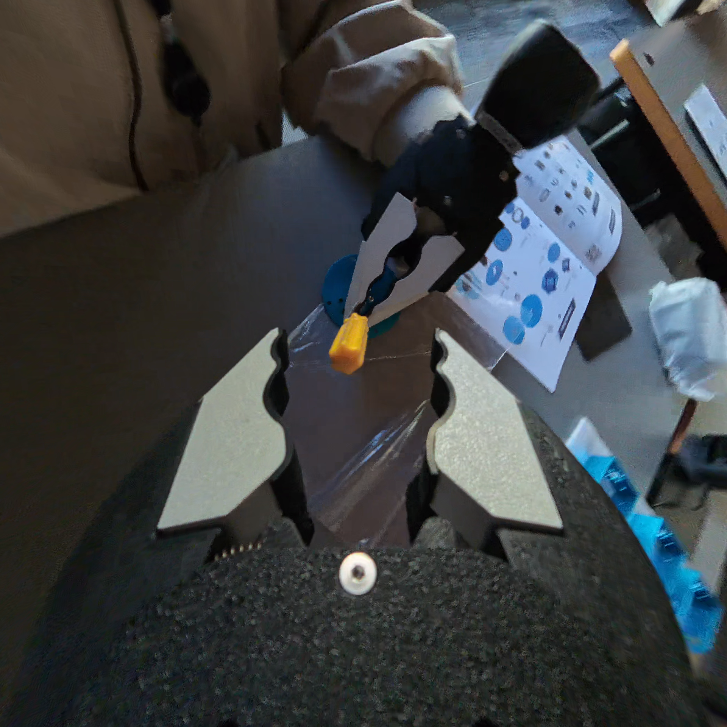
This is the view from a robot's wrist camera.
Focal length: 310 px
What's the 3D distance point (x=625, y=428) to point (x=625, y=211)? Use a full sentence.
The segment joining point (x=625, y=428) and point (x=625, y=211) has a length of 37.6 centimeters.
please estimate depth for point (x=499, y=634)
Use a full sentence.
The depth of point (x=499, y=634) is 4.3 centimeters.
Range to point (x=625, y=211)? Use a full sentence.
From the viewpoint of this photo, point (x=625, y=211) is 51.9 centimeters away.
What is the distance between the camera and point (x=694, y=273)? Use a full sentence.
Along the camera's viewing axis, point (x=694, y=273) is 164.5 centimeters out.
Estimate depth: point (x=679, y=93). Use a full sentence.
The camera depth at point (x=679, y=93) is 73.3 centimeters.
Which of these is closer to the viewer: point (x=173, y=151) or point (x=625, y=428)? Use a full sentence.
Looking at point (x=173, y=151) and point (x=625, y=428), what sits nearer the lens is point (x=173, y=151).
